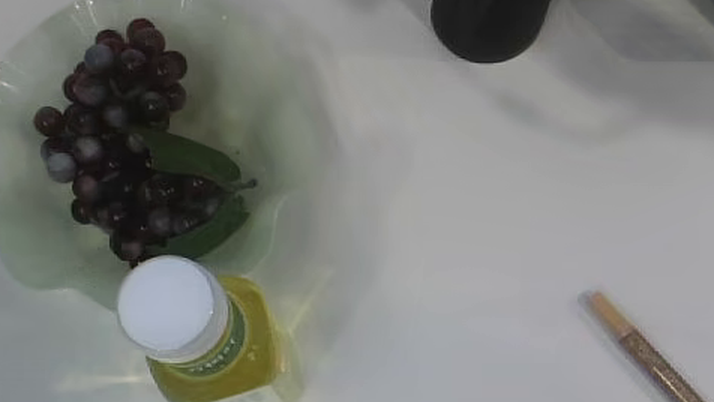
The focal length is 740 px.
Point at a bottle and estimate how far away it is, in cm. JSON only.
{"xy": [209, 336], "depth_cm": 29.0}
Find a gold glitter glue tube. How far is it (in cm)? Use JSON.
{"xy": [686, 399], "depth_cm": 45.6}
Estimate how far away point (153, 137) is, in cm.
44.1
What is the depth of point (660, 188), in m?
0.500
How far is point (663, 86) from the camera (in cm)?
51.9
